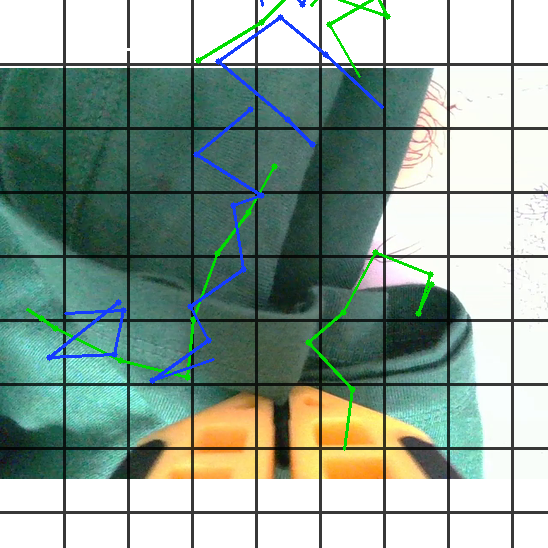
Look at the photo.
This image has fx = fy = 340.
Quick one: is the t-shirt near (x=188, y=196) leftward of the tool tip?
yes
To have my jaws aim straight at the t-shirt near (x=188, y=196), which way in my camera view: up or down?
up
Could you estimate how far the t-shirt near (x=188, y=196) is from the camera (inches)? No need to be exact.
4 inches
